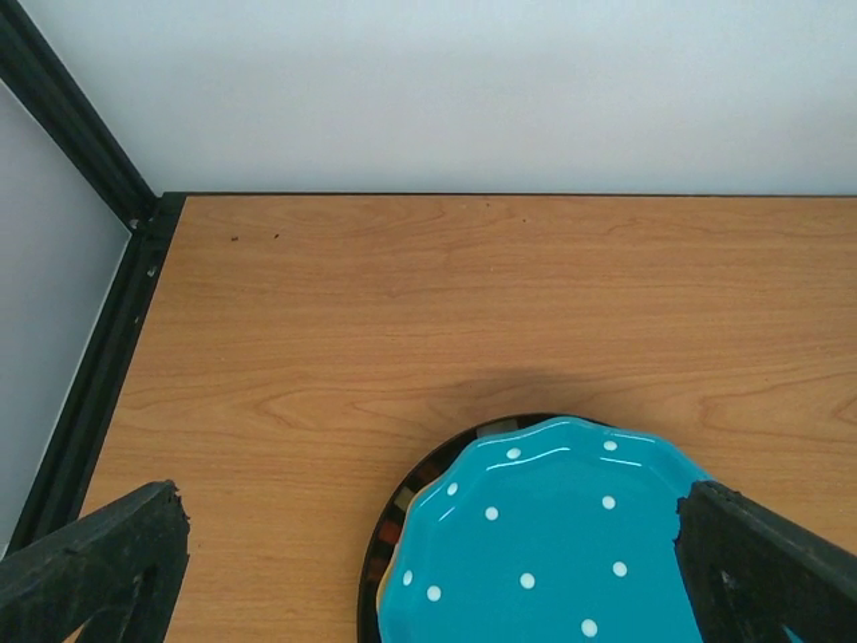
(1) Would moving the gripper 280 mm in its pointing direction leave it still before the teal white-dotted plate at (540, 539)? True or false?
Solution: false
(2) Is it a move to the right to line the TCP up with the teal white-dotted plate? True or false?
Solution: true
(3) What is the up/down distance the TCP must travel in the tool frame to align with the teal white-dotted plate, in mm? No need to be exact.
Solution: down by 148 mm
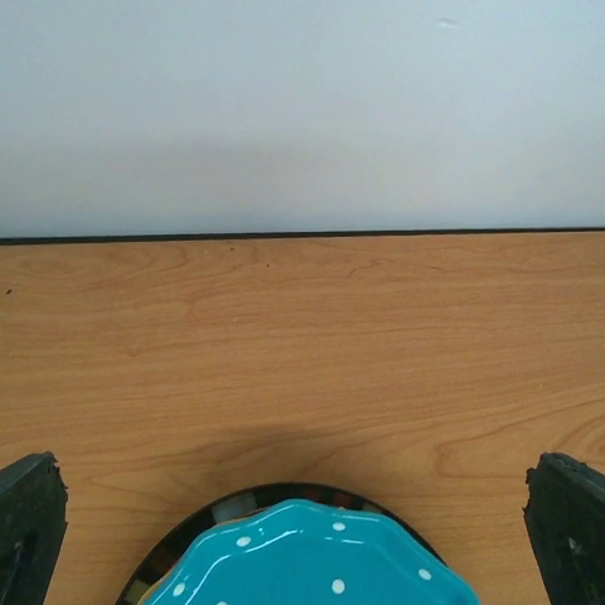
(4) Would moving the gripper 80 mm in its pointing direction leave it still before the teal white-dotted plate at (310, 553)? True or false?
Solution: true
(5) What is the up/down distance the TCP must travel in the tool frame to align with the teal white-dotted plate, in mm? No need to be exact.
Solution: down by 167 mm
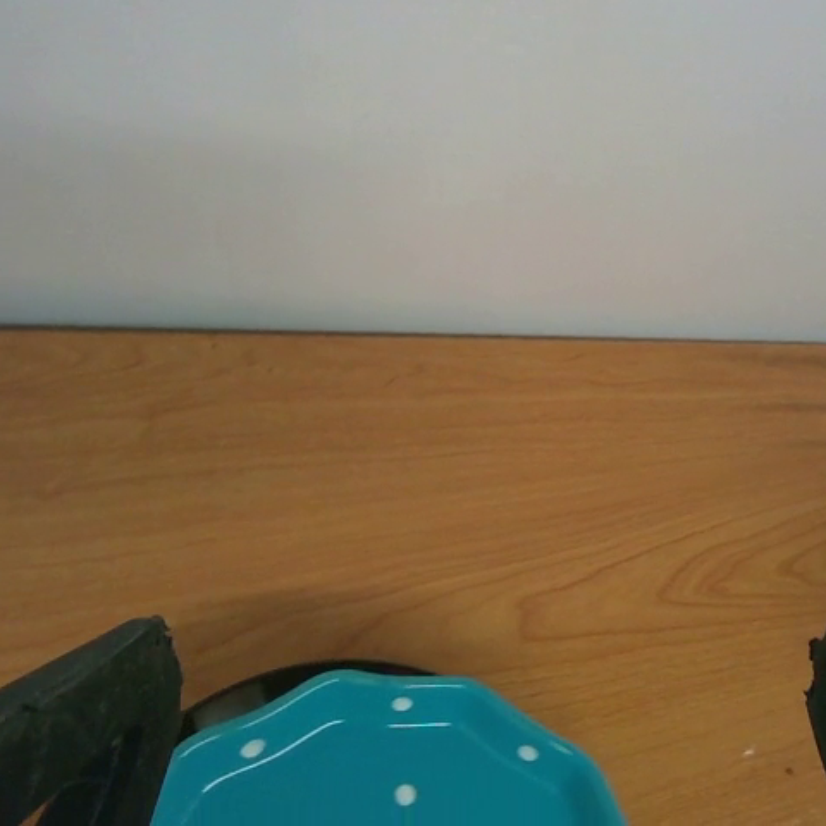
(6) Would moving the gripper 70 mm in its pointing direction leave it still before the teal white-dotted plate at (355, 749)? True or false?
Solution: true
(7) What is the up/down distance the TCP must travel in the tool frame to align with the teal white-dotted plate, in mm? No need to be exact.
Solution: down by 139 mm
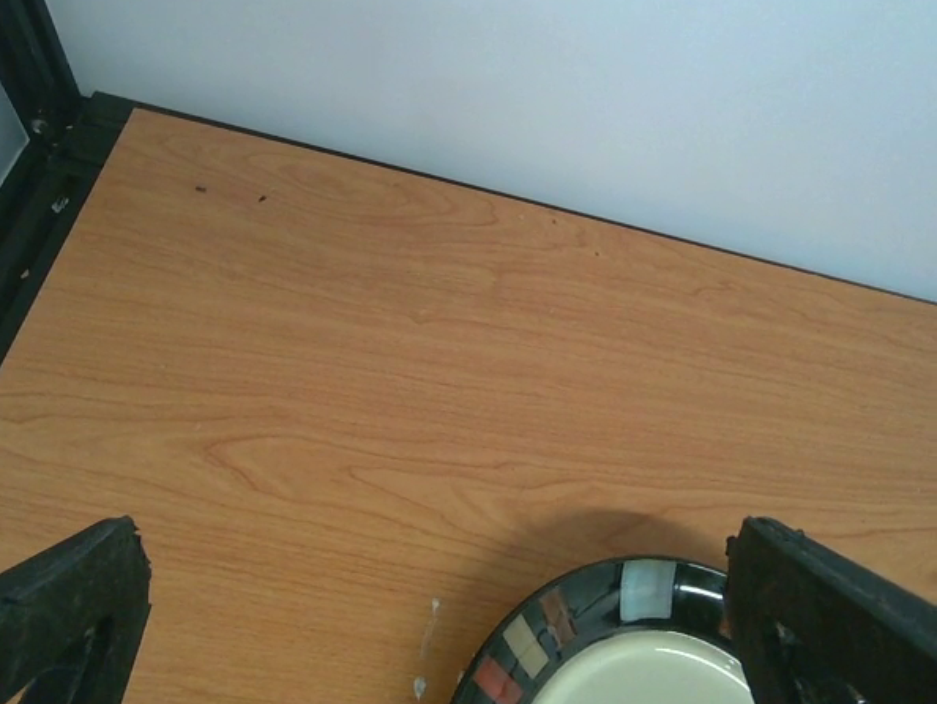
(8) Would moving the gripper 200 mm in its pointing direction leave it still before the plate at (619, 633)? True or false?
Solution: false
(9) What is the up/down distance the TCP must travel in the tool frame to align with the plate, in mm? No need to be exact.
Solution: down by 171 mm
